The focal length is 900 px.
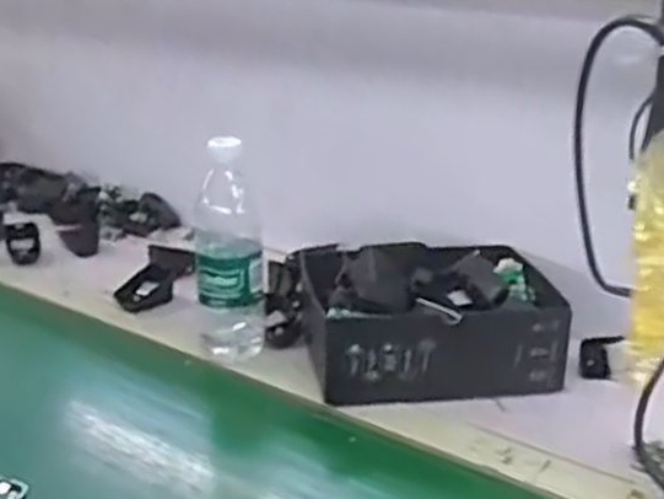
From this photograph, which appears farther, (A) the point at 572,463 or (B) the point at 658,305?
(A) the point at 572,463

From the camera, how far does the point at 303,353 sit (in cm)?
99.3

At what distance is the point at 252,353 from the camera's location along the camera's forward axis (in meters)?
0.945

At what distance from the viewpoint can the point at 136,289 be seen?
1065 mm

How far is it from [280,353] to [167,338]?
176 mm

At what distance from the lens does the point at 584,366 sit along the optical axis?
2.990 feet

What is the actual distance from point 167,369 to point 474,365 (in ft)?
1.029

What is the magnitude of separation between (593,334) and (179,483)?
459mm

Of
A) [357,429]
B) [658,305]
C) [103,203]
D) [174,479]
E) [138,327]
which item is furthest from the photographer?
[103,203]

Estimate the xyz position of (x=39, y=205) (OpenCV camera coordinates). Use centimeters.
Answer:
(-47.1, -7.0, 146.4)

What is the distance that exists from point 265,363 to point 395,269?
17.0 cm

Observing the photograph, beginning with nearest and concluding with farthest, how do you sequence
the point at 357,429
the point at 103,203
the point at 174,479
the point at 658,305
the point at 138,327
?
the point at 658,305
the point at 174,479
the point at 357,429
the point at 138,327
the point at 103,203

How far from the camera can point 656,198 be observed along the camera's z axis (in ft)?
0.823

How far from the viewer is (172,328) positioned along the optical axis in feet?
3.544

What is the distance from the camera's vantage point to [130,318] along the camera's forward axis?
107.2 centimetres

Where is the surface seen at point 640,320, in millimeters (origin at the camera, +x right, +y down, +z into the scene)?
(86, 20, 250)

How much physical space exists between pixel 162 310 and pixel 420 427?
1.261 ft

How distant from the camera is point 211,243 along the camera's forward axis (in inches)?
35.69

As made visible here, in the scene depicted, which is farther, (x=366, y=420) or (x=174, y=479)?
(x=366, y=420)

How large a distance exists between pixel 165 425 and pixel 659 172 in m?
0.797

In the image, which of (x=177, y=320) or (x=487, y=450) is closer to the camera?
(x=487, y=450)

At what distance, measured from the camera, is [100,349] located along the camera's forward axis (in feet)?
3.076

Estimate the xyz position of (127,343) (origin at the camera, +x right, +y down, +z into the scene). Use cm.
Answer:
(-20.7, 9.5, 91.6)
